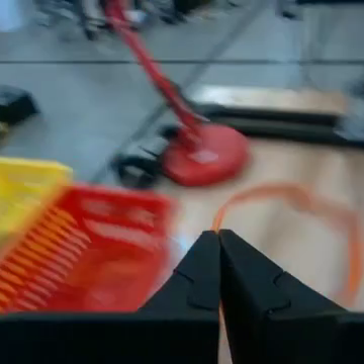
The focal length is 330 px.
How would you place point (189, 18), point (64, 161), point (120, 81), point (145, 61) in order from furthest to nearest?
point (189, 18)
point (120, 81)
point (64, 161)
point (145, 61)

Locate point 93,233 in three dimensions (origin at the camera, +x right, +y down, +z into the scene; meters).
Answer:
(-0.077, 0.045, 0.288)

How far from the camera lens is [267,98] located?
66.5 centimetres

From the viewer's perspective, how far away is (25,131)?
2.829 meters

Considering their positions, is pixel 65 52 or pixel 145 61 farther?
pixel 65 52

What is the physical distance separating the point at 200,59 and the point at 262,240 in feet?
9.791

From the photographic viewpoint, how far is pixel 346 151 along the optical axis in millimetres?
509

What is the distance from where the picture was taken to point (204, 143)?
0.562 meters

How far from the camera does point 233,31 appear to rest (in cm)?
349.3

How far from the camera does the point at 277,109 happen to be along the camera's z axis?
612mm

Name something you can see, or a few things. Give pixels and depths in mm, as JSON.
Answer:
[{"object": "red basket", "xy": [80, 257], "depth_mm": 282}]

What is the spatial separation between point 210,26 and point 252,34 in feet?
2.179

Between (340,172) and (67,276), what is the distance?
0.400 meters

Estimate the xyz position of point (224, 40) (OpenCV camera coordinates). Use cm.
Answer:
(44.2, -144.2, 334.5)

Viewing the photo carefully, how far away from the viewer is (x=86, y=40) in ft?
14.460

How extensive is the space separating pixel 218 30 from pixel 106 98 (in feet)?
5.079

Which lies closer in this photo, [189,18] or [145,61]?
[145,61]

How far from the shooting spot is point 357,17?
10.083 feet
